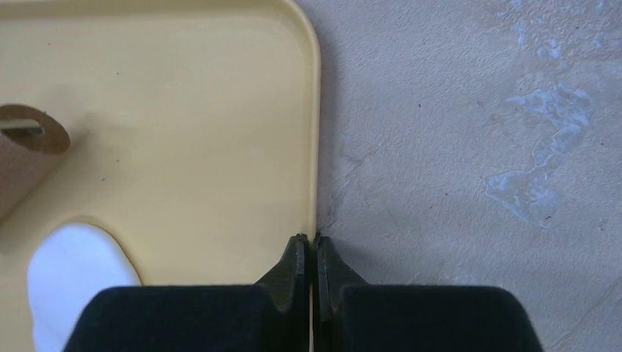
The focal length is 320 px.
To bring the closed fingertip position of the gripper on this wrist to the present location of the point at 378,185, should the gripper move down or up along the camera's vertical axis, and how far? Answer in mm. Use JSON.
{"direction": "up", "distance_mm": 24}

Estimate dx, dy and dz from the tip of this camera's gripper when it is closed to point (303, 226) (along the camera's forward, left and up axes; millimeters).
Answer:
(5, 5, 4)

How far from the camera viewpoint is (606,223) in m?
0.130

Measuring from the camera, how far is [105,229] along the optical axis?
17.4 cm

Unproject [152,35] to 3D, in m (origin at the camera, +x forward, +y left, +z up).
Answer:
(0.157, 0.082, 0.072)

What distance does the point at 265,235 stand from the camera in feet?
0.517

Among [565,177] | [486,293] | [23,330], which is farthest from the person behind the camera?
[23,330]

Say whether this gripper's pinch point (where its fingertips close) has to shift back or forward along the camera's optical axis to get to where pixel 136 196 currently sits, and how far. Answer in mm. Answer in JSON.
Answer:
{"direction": "forward", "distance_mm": 20}

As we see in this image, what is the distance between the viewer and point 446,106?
0.450 ft

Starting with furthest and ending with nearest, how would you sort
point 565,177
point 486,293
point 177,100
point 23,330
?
point 23,330, point 177,100, point 565,177, point 486,293

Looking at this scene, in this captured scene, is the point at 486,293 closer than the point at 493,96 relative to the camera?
Yes

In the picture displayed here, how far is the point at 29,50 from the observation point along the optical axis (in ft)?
0.566

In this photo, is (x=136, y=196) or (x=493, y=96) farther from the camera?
(x=136, y=196)

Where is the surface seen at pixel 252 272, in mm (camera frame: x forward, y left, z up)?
(161, 33, -47)

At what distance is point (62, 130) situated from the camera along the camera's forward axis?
0.156 meters

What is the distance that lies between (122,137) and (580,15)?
215mm

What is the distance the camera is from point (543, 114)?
13.0cm

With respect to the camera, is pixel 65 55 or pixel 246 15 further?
pixel 65 55

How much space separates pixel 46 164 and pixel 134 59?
0.066 m

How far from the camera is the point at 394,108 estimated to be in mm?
141

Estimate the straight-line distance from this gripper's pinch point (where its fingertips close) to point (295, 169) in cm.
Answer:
3.3

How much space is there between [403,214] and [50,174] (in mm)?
194

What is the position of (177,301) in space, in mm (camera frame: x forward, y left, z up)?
(33, 15, -13)

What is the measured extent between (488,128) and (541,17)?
4.8 centimetres

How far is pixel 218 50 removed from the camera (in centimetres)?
15.2

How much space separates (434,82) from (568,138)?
59mm

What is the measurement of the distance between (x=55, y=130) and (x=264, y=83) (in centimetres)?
10.4
